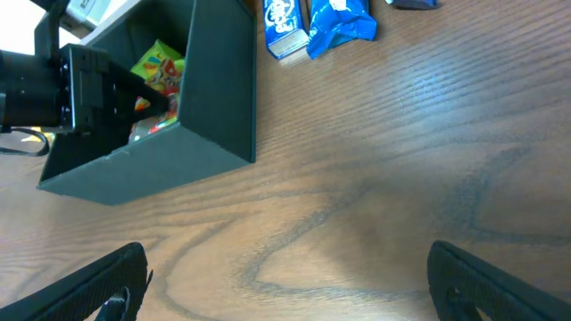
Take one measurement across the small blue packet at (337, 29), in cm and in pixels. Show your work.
True size: about 4.8 cm
Edge pixels: (310, 29), (376, 29)
Apparent size = 376 - 310 = 66 px
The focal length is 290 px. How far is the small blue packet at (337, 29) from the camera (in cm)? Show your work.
Depth = focal length * true size / apparent size = 290 * 4.8 / 66 = 21.1 cm
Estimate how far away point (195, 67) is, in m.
0.214
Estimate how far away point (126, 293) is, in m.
0.086
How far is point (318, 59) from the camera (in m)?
0.249
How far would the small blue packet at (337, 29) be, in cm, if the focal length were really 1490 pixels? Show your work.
Depth = focal length * true size / apparent size = 1490 * 4.8 / 66 = 108.4 cm
